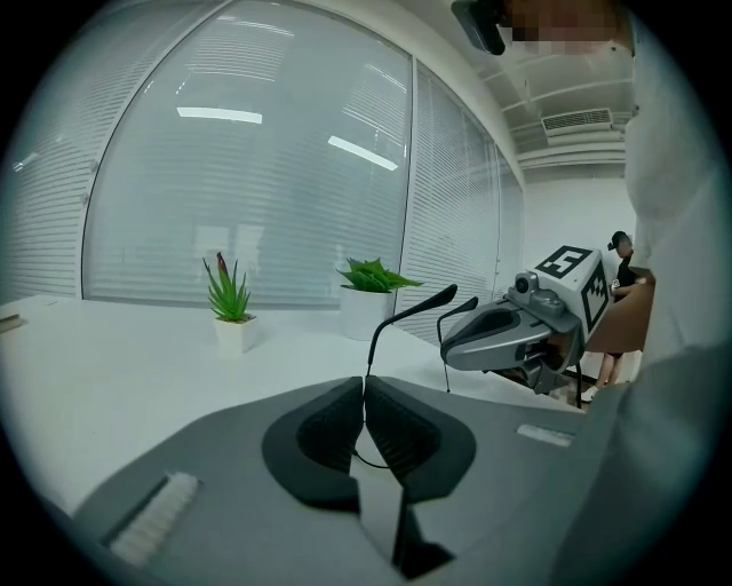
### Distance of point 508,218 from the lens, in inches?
I'd estimate 52.8 inches.

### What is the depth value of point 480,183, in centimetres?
The depth is 96.9 centimetres.

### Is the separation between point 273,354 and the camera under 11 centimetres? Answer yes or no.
No.

